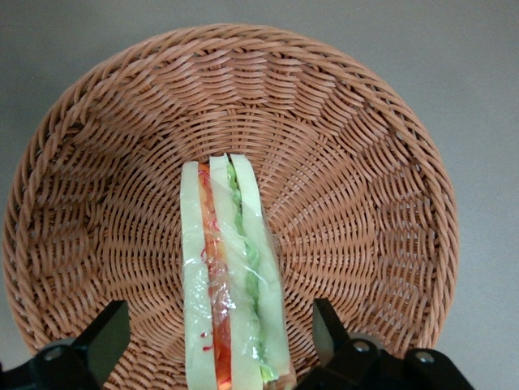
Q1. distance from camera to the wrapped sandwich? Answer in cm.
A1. 14.1

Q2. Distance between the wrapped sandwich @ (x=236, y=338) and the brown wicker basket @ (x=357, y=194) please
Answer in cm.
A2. 14.4

